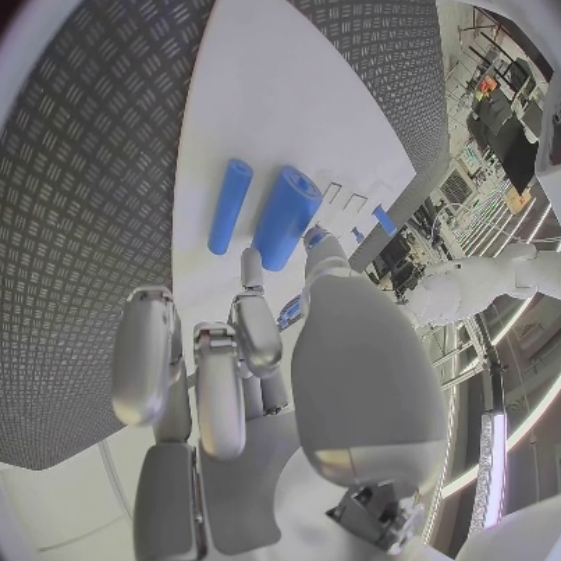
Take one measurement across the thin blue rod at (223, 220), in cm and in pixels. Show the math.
True size ≈ 5.0 cm
Endpoints: (214, 253), (242, 161)
Apparent size = √((242 - 214)² + (253 - 161)²) = 96 px
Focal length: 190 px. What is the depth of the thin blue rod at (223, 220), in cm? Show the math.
Distance from the camera = focal length · true size / apparent size = 190 · 5.0 / 96 = 9.9 cm
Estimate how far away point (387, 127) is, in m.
0.14
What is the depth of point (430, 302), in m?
0.35
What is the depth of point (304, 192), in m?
0.11
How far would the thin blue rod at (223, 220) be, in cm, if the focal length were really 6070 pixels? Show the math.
Distance from the camera = focal length · true size / apparent size = 6070 · 5.0 / 96 = 316.1 cm
